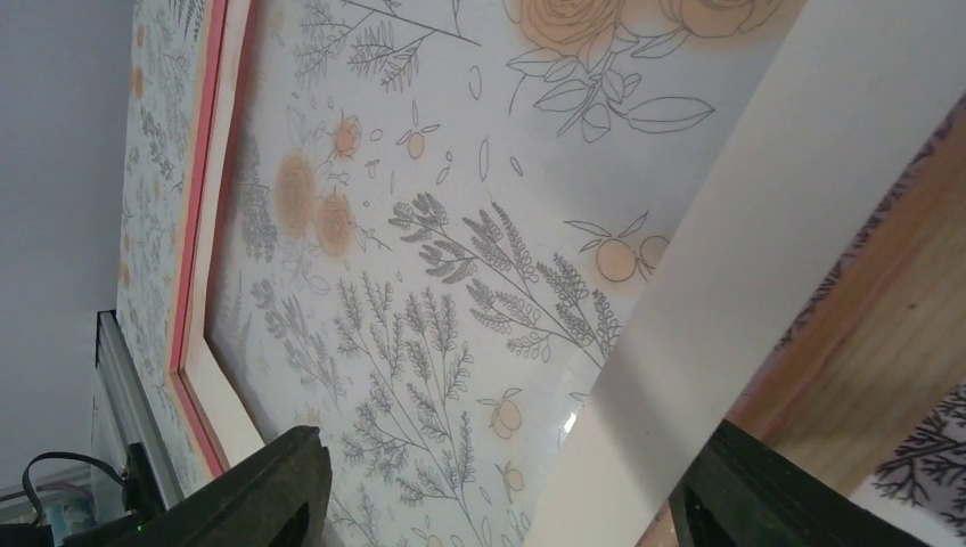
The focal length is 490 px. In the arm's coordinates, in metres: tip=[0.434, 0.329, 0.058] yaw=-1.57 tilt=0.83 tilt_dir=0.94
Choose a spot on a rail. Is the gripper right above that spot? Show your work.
Rail: pixel (877, 331)
Spot straight below the gripper: (611, 406)
Offset right in the picture ~ 0.057 m
Offset up in the picture ~ 0.024 m
Picture right, in the arm's axes = (cos(yaw), sin(yaw)) = (cos(-1.57), sin(-1.57)) = (0.001, -1.000)
Picture up, in the arm's axes = (-sin(yaw), cos(yaw)) = (1.000, 0.001)
Move = offset right * picture right + offset up * picture up = 0.057 * (0.001, -1.000) + 0.024 * (1.000, 0.001) = (0.024, -0.057) m
New position = tip + move = (0.434, 0.329) + (0.024, -0.057) = (0.458, 0.272) m
Length of the move = sqrt(0.024**2 + (-0.057)**2) = 0.062 m
Lined up (within 0.02 m)? 0.062 >= 0.02, so no
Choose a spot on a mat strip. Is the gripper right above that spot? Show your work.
Mat strip: pixel (775, 205)
Spot straight below the gripper: (611, 406)
Offset right in the picture ~ 0.045 m
Offset up in the picture ~ 0.045 m
Picture right, in the arm's axes = (cos(yaw), sin(yaw)) = (cos(-1.57), sin(-1.57)) = (0.001, -1.000)
Picture up, in the arm's axes = (-sin(yaw), cos(yaw)) = (1.000, 0.001)
Move = offset right * picture right + offset up * picture up = 0.045 * (0.001, -1.000) + 0.045 * (1.000, 0.001) = (0.045, -0.045) m
New position = tip + move = (0.434, 0.329) + (0.045, -0.045) = (0.479, 0.284) m
Length of the move = sqrt(0.045**2 + (-0.045)**2) = 0.064 m
Lined up (within 0.02 m)? 0.064 >= 0.02, so no
